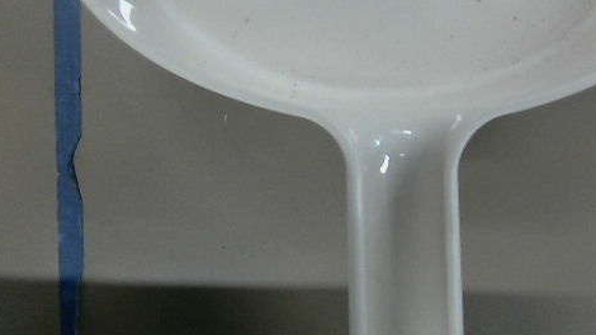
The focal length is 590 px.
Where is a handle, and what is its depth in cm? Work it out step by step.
Pixel: (402, 166)
Endpoints: (351, 308), (461, 307)
Apparent size = sqrt((461 - 351)**2 + (308 - 307)**2) = 110 px
Real size ~ 2.9 cm
Depth = focal length * real size / apparent size = 590 * 2.9 / 110 = 15.6 cm
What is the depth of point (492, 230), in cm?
24.0
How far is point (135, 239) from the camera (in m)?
0.238
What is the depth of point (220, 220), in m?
0.237
